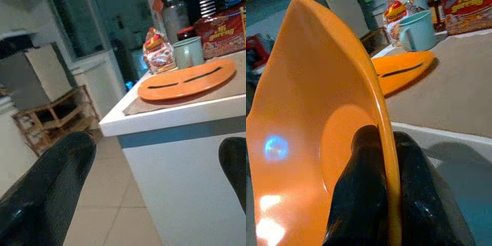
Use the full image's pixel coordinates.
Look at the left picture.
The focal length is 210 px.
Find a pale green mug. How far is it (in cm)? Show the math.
Location: (189, 52)
Opposite edges: (174, 55), (202, 49)
Apparent size = √((202 − 174)² + (55 − 49)²) = 29 px
Real size ≈ 7.7 cm
Distance from the camera = focal length × real size / apparent size = 210 × 7.7 / 29 = 55.8 cm
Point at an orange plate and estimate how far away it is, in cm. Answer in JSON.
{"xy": [186, 80], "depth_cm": 46.7}
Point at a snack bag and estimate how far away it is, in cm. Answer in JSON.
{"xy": [159, 50], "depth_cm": 66.8}
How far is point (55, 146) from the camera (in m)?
0.079
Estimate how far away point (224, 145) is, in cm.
10.1
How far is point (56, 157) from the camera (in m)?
0.071
